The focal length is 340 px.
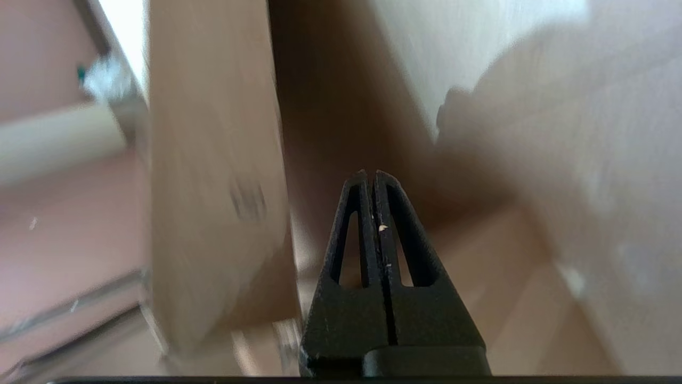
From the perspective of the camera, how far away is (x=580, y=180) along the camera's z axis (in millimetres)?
127

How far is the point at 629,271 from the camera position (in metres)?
0.126

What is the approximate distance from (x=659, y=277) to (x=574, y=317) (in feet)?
0.149

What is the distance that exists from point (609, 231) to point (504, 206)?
0.139 ft

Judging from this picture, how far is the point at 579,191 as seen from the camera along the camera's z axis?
12.8 cm

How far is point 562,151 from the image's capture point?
0.126 meters

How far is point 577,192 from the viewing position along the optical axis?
0.421 feet

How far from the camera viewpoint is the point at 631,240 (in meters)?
0.121

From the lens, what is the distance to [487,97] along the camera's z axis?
13.9 cm

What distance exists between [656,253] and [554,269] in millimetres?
36

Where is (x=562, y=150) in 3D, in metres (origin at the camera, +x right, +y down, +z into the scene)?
(0.081, -0.016, 0.126)

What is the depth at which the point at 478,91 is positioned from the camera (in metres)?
0.141

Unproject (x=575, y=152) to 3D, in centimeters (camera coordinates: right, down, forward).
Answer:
(8.4, -1.5, 12.3)

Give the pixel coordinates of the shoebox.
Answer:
(213, 213)
